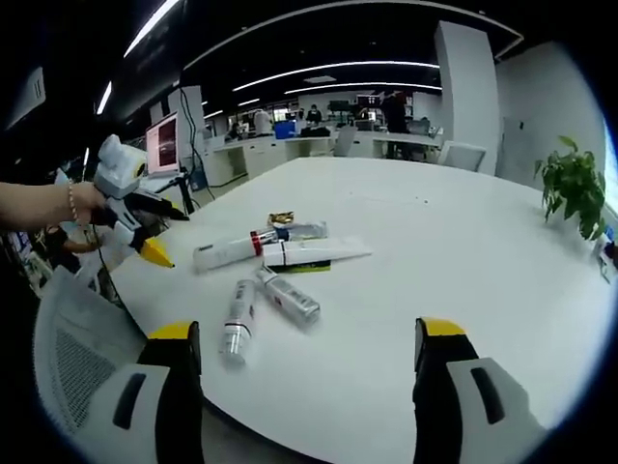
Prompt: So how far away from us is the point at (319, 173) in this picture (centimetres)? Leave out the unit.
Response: 85.5

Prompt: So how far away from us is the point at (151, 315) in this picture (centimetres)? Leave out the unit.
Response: 25.6

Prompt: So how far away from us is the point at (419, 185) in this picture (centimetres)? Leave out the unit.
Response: 64.5

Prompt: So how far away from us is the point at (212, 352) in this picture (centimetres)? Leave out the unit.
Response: 21.0

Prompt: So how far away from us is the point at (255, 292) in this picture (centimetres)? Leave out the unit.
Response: 30.2

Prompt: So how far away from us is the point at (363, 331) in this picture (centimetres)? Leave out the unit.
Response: 22.4

